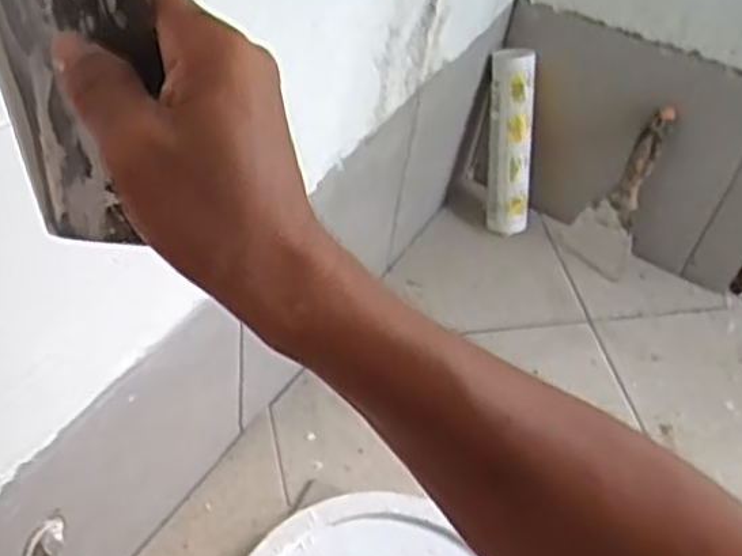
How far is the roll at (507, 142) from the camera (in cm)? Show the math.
Endpoints: (514, 48), (506, 236)
True size ≈ 23.1 cm
Apparent size = √((514 − 506)² + (236 − 48)²) = 188 px
Focal length ≈ 860 px
Depth = focal length × true size / apparent size = 860 × 23.1 / 188 = 105.7 cm
